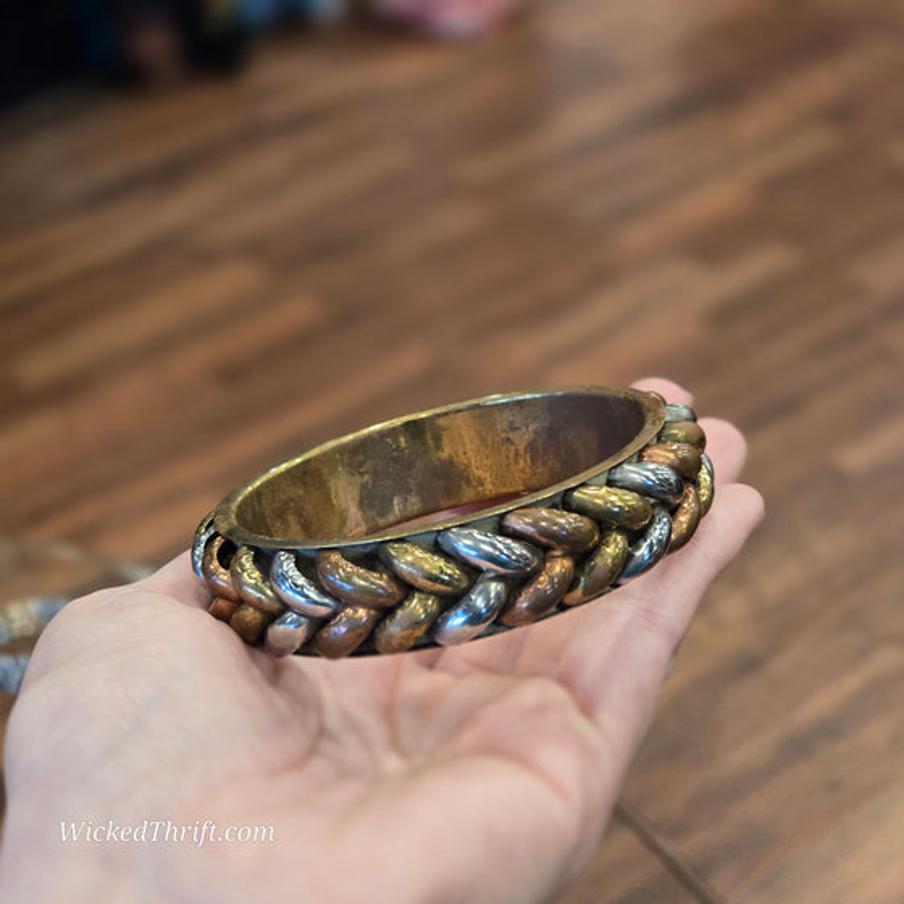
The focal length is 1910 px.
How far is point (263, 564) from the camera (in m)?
0.288
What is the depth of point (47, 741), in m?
0.265
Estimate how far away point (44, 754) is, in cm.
26.5
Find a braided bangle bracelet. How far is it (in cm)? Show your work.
Location: (454, 523)
Opposite edges: (207, 586), (706, 460)
Apparent span = sqrt((706 - 207)^2 + (586 - 460)^2) = 515 px
Physical span ≈ 7.7 cm
Depth = focal length * physical span / apparent span = 1910 * 7.7 / 515 = 28.6 cm
